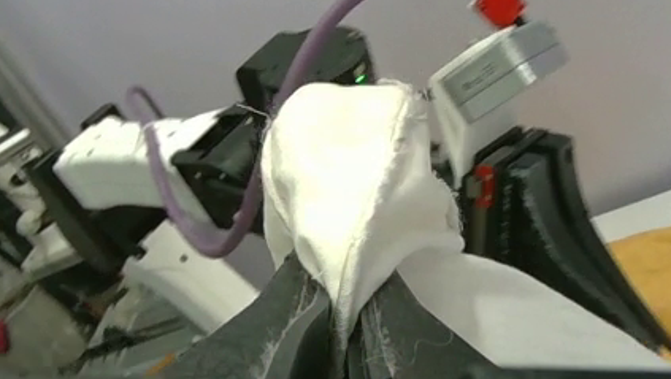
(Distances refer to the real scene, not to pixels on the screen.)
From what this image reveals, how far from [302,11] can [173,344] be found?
1.947 feet

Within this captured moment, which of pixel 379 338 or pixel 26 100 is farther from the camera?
pixel 26 100

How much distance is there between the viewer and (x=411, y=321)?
0.097m

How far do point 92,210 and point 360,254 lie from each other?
522 millimetres

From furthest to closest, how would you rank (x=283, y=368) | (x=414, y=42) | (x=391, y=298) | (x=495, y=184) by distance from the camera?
1. (x=414, y=42)
2. (x=495, y=184)
3. (x=391, y=298)
4. (x=283, y=368)

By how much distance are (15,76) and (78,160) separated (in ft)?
1.088

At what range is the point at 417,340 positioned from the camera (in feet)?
0.295

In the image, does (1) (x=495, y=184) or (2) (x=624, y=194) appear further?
(2) (x=624, y=194)

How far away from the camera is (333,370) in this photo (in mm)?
99

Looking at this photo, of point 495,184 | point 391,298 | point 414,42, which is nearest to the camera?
point 391,298

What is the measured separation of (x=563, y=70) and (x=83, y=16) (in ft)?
1.809

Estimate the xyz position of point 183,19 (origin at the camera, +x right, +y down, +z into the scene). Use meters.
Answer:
(-0.170, -0.190, 0.770)

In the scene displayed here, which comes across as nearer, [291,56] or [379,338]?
[379,338]

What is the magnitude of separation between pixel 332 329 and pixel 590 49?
74.7 cm

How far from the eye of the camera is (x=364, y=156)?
12.5 centimetres

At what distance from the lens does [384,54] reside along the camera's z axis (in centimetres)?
78.6

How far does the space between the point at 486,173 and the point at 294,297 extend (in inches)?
8.34

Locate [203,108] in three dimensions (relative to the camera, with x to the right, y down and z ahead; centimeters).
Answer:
(-15.7, -9.7, 82.6)

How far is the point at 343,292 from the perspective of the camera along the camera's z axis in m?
0.107

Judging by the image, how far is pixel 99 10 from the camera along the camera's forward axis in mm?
773

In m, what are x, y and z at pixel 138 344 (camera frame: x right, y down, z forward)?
(-0.322, 0.255, 1.142)

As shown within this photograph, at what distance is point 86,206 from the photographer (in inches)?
23.06

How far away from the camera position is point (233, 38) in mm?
774
